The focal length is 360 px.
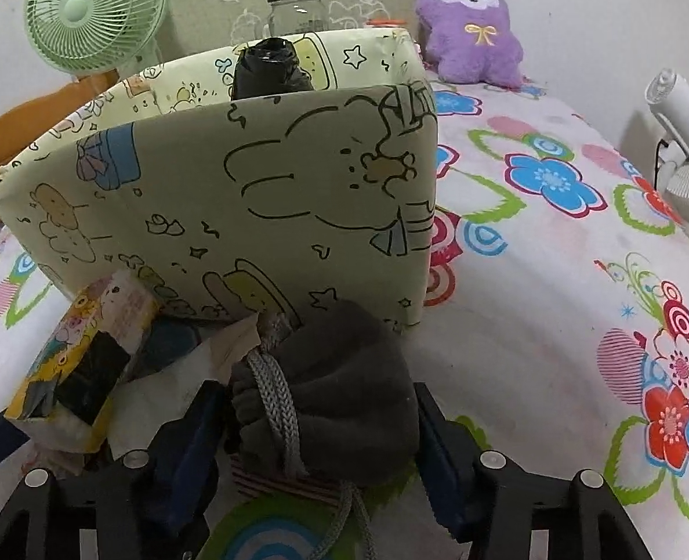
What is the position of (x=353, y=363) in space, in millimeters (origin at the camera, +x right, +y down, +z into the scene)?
(3, 24, 102)

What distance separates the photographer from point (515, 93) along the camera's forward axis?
0.377 metres

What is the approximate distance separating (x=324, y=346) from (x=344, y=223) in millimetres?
37

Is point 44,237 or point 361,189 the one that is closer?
point 361,189

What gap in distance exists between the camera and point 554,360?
12.9cm

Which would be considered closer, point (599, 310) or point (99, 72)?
point (599, 310)

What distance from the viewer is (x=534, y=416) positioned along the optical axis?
0.373 ft

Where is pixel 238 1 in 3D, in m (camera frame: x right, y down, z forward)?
(-0.159, -0.462, 0.436)

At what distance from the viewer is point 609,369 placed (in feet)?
0.396

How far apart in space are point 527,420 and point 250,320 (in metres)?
0.109

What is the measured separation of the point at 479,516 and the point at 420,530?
4.1 centimetres

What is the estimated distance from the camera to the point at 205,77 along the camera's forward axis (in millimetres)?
201

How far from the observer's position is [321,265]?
0.381ft

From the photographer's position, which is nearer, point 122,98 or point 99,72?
point 122,98

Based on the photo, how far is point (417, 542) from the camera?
0.291ft

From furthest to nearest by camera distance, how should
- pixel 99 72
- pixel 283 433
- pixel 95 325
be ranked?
pixel 99 72 → pixel 95 325 → pixel 283 433

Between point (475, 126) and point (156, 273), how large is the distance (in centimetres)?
28.8

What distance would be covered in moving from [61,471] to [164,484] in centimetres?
10.2

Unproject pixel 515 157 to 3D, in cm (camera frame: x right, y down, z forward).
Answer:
(13.6, -9.7, 24.7)

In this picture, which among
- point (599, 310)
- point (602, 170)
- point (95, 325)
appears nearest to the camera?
point (95, 325)

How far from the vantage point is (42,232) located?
0.115m

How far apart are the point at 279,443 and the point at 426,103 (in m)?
0.094

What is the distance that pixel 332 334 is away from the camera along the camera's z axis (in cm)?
11.0
